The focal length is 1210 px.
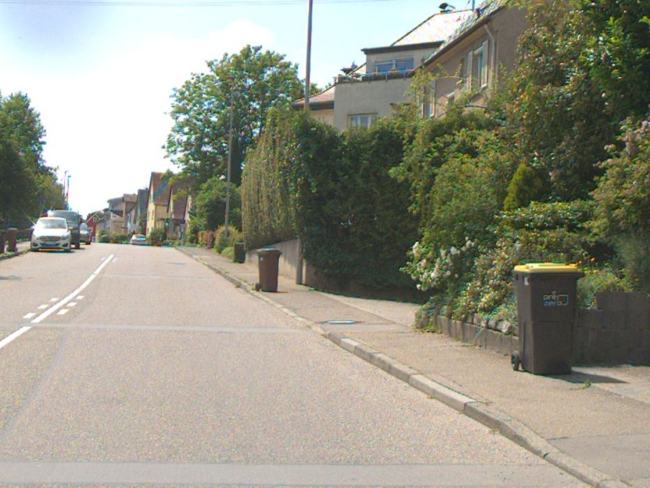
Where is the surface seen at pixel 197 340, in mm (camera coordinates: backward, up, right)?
(-16467, -1263, -1753)

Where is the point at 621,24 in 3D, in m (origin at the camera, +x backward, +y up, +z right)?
(-15.21, 2.61, 3.69)

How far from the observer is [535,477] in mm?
7753

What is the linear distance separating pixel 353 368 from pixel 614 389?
3.36 metres

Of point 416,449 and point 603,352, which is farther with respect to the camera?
point 603,352

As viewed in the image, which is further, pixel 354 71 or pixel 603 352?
pixel 354 71

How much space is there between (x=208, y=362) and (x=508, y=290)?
4018 millimetres

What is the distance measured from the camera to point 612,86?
15.4 m

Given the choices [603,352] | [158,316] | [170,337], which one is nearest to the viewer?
[603,352]

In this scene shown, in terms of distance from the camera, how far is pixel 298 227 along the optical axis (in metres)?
30.1

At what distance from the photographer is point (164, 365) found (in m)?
13.5

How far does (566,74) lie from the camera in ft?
54.3

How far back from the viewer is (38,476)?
292 inches

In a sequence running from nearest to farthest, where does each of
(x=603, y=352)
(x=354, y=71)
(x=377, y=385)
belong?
(x=377, y=385), (x=603, y=352), (x=354, y=71)

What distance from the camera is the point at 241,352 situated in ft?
49.6

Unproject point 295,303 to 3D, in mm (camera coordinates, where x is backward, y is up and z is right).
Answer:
(-24196, -1139, -583)

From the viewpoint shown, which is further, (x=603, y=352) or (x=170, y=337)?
(x=170, y=337)

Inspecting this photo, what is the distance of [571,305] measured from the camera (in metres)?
12.4

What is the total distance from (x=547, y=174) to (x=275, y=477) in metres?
10.2

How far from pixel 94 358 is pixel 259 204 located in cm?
2406

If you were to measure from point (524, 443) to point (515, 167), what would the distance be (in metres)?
9.00

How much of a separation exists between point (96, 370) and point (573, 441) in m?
5.84

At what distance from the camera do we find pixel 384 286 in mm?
29817
